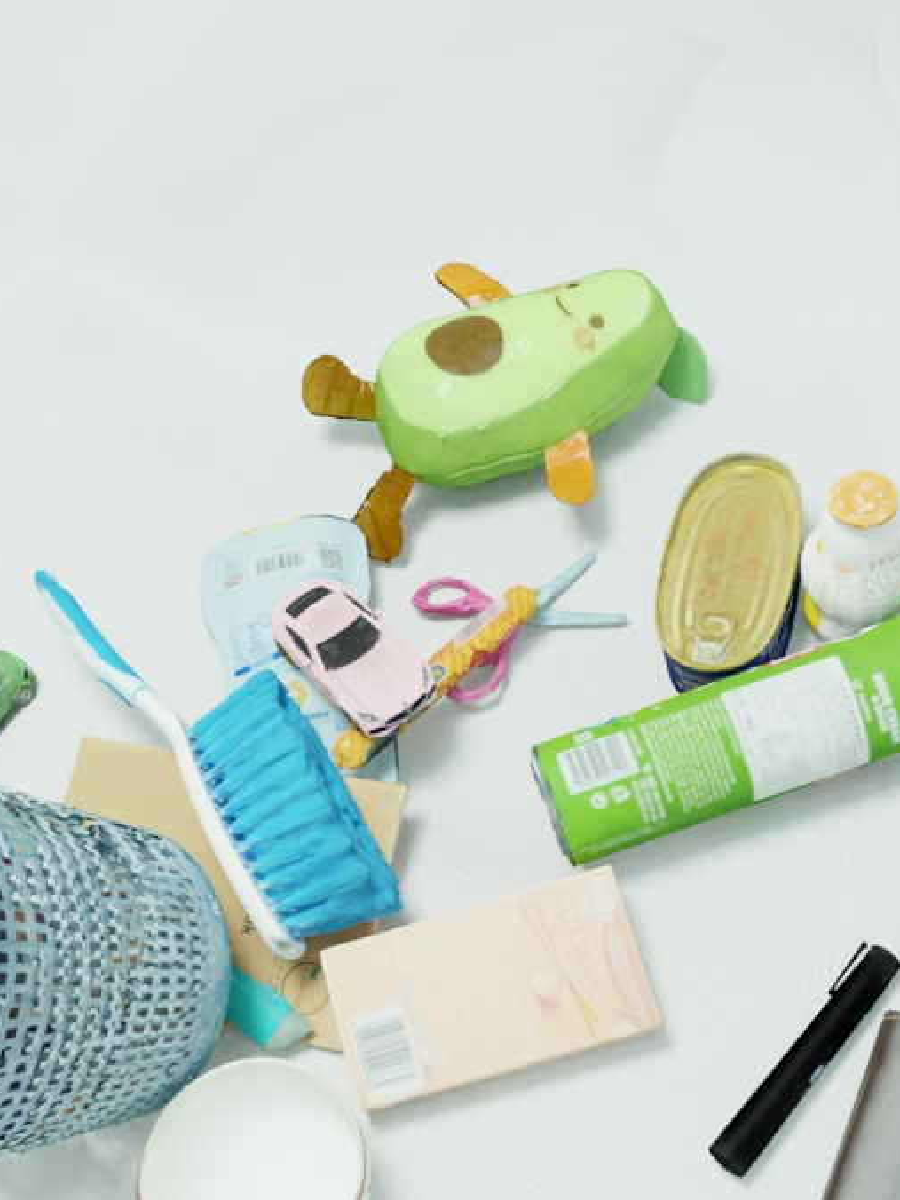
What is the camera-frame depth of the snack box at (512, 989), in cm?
82.2
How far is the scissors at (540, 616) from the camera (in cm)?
96.6
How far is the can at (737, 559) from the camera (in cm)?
91.4
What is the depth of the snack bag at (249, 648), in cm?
96.6
